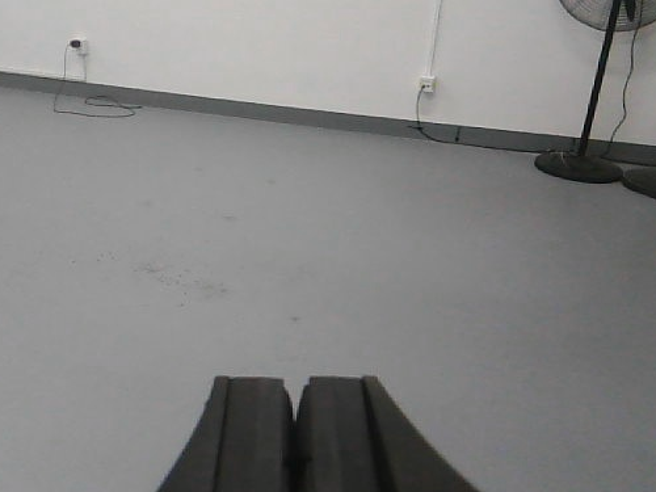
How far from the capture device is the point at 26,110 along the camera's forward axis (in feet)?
12.028

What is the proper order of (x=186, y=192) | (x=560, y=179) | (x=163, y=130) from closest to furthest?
(x=186, y=192) → (x=560, y=179) → (x=163, y=130)

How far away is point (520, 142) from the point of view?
3.513 metres

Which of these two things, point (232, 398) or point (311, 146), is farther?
point (311, 146)

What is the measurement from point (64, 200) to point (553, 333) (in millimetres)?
1868

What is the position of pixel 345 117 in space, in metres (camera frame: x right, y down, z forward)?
(0.098, -0.729, 3.671)

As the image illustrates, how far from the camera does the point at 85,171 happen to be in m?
2.869

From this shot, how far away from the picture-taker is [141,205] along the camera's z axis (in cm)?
256.2

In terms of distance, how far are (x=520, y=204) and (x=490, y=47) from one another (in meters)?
0.986

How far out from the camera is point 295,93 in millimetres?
3686

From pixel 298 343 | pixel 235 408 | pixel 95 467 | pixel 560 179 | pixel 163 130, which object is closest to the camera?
pixel 235 408

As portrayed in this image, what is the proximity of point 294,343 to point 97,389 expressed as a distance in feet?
1.717

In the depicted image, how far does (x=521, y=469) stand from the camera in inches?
55.77

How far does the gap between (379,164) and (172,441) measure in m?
2.066

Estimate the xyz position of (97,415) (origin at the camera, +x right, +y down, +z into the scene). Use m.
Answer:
(-0.525, 0.386, 1.459)

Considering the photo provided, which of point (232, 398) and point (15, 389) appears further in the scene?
point (15, 389)

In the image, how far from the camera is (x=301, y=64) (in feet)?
11.850

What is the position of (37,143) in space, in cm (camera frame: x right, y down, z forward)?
(-143.9, -50.9, 316.1)

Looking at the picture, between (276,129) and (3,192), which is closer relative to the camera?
(3,192)

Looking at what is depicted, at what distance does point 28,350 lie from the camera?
165.7 cm

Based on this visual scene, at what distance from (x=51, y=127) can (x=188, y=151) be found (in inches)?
32.64

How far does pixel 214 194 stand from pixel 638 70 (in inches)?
84.05

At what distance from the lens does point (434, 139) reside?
3616 mm
